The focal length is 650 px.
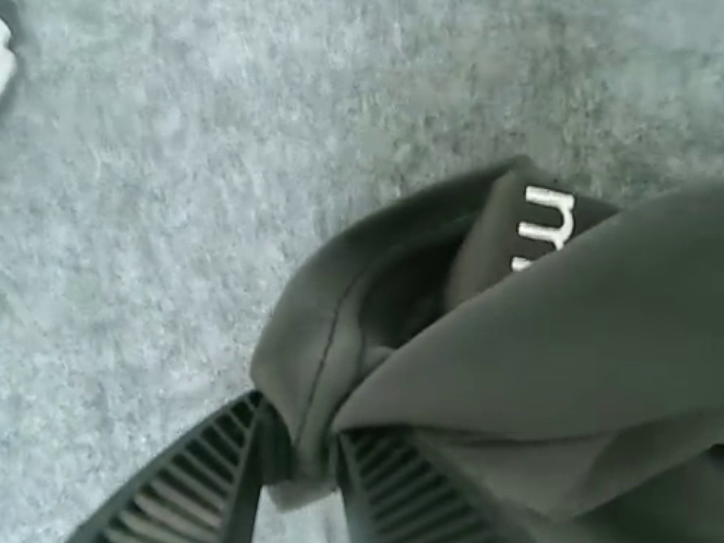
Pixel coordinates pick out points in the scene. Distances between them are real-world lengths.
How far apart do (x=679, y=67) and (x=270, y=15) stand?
119 mm

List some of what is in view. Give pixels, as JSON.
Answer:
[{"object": "olive shirt", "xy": [558, 367]}]

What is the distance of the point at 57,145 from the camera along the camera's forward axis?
0.195 meters

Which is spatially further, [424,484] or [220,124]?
[220,124]

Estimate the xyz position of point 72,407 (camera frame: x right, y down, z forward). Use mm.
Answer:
(-91, 43, 202)

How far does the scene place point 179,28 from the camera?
193mm

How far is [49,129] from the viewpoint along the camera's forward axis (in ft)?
0.640

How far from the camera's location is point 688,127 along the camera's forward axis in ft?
0.638

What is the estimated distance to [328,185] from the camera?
196 mm

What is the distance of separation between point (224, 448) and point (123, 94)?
5.06 inches

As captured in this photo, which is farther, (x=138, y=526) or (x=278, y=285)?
(x=278, y=285)

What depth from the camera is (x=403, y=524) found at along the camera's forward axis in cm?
9.3

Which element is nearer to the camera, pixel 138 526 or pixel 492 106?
pixel 138 526

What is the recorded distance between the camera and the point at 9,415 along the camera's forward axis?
0.202 m

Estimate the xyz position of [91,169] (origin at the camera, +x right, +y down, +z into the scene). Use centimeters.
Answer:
(-8.2, -3.1, 19.6)

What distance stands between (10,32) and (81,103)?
0.028 m

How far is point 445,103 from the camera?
19.4 centimetres

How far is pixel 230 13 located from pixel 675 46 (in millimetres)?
129
